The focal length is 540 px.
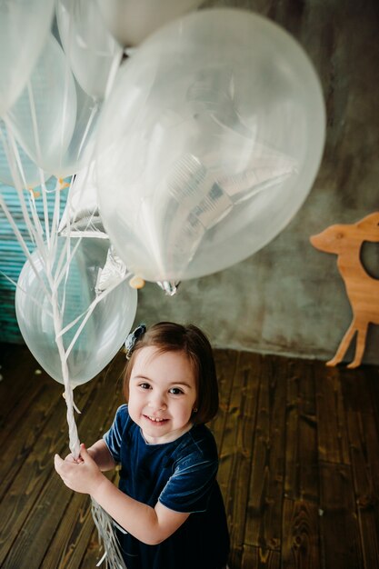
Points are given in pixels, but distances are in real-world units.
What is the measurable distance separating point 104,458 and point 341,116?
1.67 m

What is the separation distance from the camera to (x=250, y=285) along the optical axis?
2.59 m

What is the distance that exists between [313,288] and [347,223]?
1.15 feet

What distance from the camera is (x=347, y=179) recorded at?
231 centimetres

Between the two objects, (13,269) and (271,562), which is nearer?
(271,562)

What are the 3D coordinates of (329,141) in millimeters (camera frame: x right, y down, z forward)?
(587, -600, 2250)

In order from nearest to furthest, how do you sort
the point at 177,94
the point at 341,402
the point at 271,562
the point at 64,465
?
the point at 177,94 → the point at 64,465 → the point at 271,562 → the point at 341,402

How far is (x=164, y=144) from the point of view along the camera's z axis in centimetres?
74

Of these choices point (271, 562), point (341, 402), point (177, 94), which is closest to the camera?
point (177, 94)

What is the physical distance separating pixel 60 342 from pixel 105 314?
7.6 inches

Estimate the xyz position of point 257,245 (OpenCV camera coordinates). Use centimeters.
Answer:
(10, -6, 82)

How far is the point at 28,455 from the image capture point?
2.09m

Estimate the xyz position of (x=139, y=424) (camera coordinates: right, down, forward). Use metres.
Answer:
(-0.10, 0.28, 1.08)

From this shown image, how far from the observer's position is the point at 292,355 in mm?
2715

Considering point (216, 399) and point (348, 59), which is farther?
point (348, 59)

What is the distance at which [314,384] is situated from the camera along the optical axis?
2521 millimetres

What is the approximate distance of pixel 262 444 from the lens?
7.11 feet

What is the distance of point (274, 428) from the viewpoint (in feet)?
7.39

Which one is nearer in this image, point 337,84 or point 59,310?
point 59,310

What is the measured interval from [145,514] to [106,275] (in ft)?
1.58

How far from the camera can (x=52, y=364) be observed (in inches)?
45.4

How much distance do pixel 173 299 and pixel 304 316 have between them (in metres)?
0.65

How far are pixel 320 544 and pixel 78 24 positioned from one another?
1.68 meters
